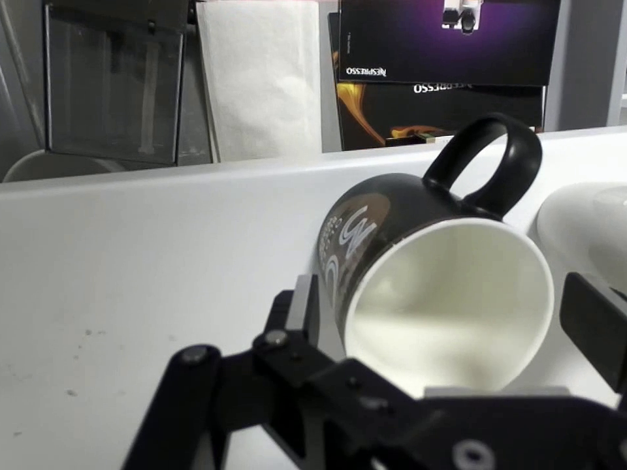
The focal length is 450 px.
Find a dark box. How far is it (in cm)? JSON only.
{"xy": [416, 41], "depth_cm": 41.3}
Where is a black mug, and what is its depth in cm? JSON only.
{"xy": [436, 275], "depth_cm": 24.3}
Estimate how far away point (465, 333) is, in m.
0.228
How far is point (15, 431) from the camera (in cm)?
25.3
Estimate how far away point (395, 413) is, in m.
0.082
